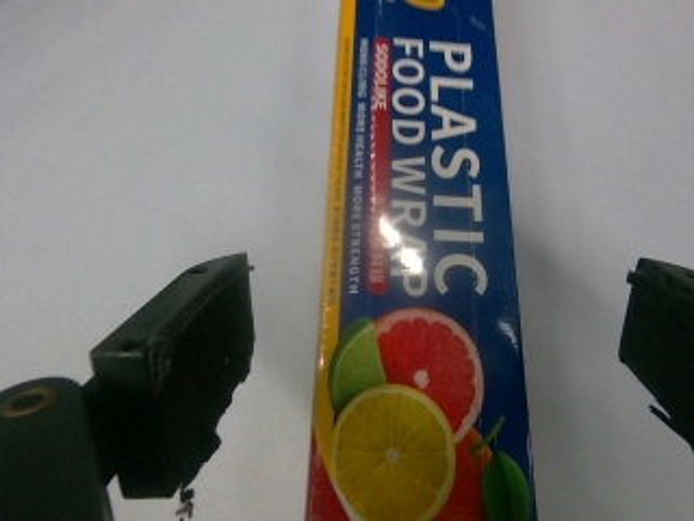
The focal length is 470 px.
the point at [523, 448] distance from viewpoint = 108mm.
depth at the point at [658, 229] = 183mm.
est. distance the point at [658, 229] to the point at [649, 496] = 102mm.
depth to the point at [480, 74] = 147mm.
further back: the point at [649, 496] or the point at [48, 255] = The point at [48, 255].
